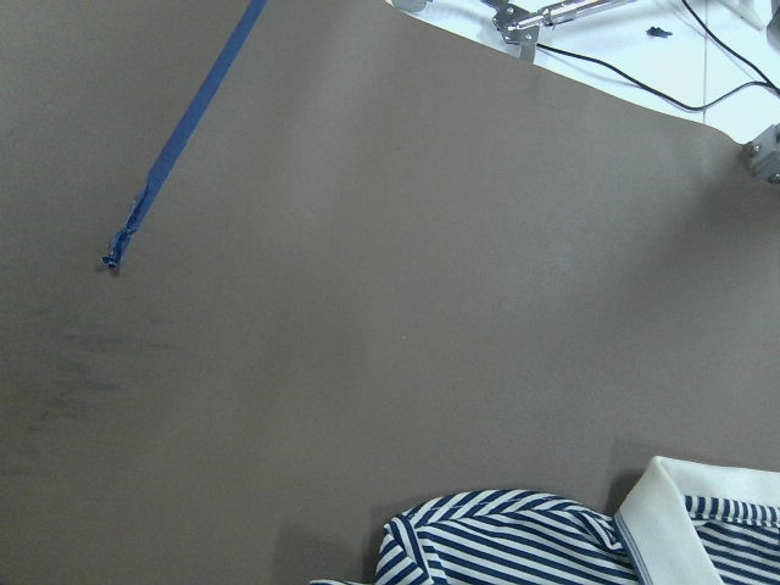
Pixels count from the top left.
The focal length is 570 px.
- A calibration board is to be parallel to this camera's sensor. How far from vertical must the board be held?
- 64°
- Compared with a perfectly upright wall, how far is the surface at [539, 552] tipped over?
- 89°
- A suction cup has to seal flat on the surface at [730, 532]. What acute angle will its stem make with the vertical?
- 21°
